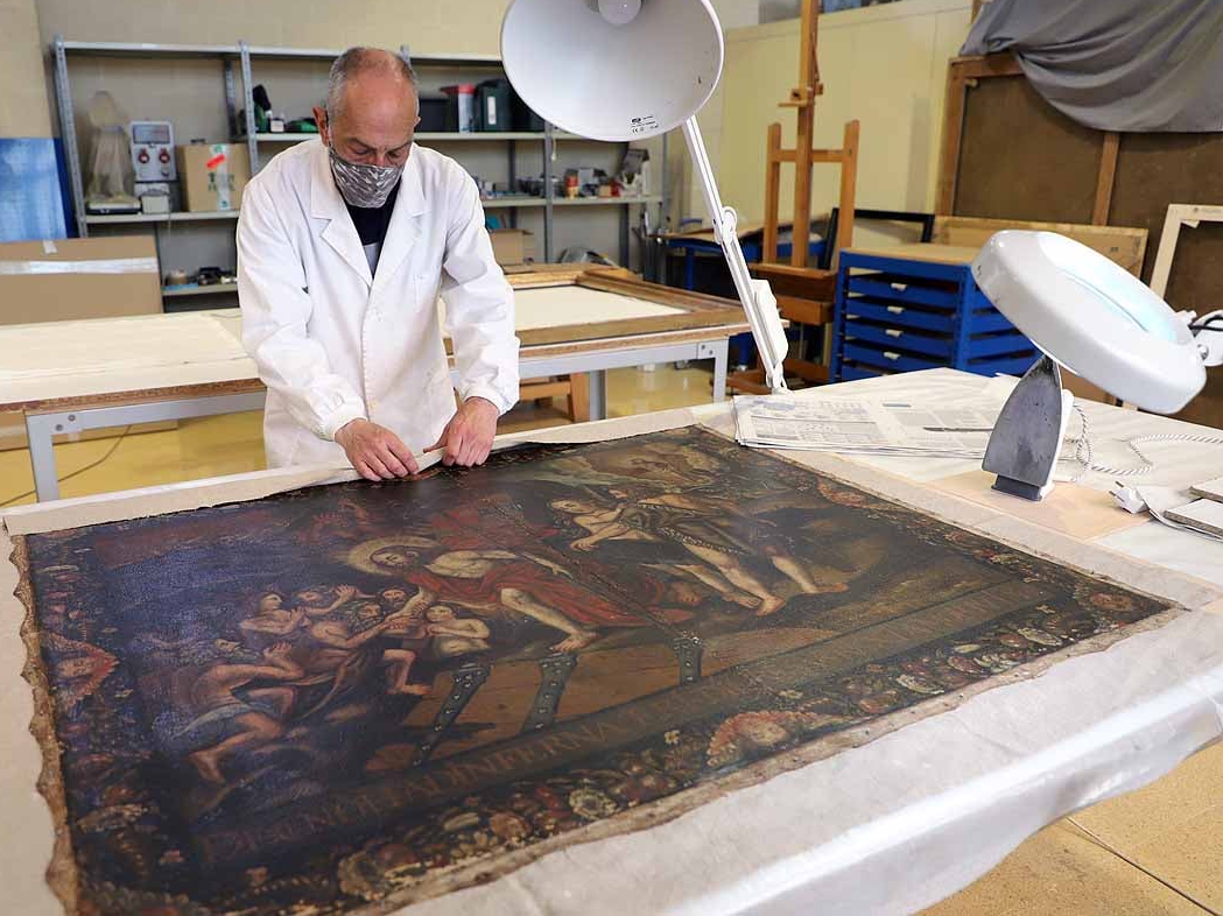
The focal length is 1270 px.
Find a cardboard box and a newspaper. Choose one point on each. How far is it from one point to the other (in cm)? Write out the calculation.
Cardboard box: pixel (41, 300), depth: about 465.0 cm
Newspaper: pixel (867, 424), depth: about 220.1 cm
Offset across the image: about 241.2 cm
Depth offset = 465.0 - 220.1 = 244.9 cm
Straight-line distance = sqrt(offset across the image^2 + depth offset^2) = sqrt(241.2^2 + 244.9^2) = 343.7 cm
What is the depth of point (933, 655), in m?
1.429
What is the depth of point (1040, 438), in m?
1.845
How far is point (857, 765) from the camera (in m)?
1.264
